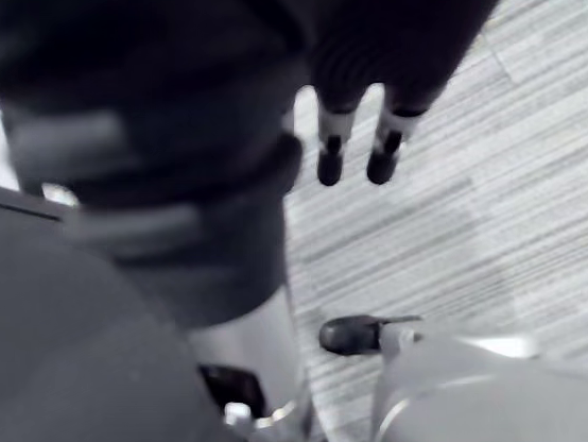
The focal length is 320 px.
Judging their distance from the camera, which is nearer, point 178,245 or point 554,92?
point 178,245

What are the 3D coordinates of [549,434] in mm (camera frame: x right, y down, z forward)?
(58, 48, 69)

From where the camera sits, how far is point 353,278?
0.627m

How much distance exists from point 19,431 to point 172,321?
215mm

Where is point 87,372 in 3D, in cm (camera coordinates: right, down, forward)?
(-16.4, 12.0, 25.7)

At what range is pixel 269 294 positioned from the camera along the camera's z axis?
0.078 meters

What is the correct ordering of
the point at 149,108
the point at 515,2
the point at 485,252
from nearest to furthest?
the point at 149,108 < the point at 485,252 < the point at 515,2

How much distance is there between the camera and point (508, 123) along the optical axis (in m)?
0.600

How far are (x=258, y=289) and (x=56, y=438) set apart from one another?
0.241 m

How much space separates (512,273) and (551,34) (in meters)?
0.453

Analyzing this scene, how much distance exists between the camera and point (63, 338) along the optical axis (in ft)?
0.836

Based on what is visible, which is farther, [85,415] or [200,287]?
[85,415]

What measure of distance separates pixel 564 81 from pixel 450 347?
69.3 centimetres

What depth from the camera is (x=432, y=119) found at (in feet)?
2.114

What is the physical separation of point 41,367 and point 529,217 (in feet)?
2.252

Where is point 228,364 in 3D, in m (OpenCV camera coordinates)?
(-0.016, 0.035, 0.079)

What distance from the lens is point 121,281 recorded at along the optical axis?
340mm

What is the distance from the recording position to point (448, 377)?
0.104 m

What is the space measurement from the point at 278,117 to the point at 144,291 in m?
0.047

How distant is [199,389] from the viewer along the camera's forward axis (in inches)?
14.18

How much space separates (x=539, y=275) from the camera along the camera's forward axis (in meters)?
0.539

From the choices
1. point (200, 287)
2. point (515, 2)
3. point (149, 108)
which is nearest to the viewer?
point (149, 108)

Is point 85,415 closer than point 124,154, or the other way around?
point 124,154
